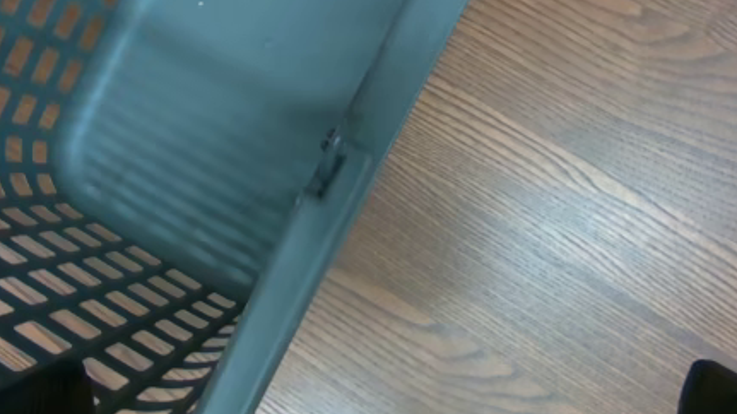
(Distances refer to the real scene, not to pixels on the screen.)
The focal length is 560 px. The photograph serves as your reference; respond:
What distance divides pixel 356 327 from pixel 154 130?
230mm

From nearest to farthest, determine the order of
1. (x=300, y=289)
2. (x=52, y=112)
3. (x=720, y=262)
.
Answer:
(x=300, y=289) → (x=720, y=262) → (x=52, y=112)

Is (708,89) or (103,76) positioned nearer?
(708,89)

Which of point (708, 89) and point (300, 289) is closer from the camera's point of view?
point (300, 289)

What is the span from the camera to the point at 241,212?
448 millimetres

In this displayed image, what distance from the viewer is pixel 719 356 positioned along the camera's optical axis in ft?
1.318

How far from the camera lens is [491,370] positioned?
1.393 ft

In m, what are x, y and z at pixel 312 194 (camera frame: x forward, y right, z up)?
(0.150, -0.015, 0.004)

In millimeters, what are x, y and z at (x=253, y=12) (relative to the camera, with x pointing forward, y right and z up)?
(448, -93, 157)

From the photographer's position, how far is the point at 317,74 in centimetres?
44.0

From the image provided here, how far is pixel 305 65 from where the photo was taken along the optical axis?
1.448ft

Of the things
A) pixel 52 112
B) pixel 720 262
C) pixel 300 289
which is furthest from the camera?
pixel 52 112

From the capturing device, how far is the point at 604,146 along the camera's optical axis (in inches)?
16.29

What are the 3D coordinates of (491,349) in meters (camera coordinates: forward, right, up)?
(0.425, 0.094, -0.109)

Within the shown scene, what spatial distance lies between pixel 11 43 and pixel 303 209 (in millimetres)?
345

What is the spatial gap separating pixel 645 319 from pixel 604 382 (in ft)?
0.185

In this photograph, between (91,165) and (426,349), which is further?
(91,165)

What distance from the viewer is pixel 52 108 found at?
442 millimetres

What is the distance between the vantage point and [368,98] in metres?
0.153

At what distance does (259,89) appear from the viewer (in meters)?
0.447

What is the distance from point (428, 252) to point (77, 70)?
317 mm

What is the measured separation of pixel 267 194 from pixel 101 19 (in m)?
0.194

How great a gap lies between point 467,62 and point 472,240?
0.452 ft
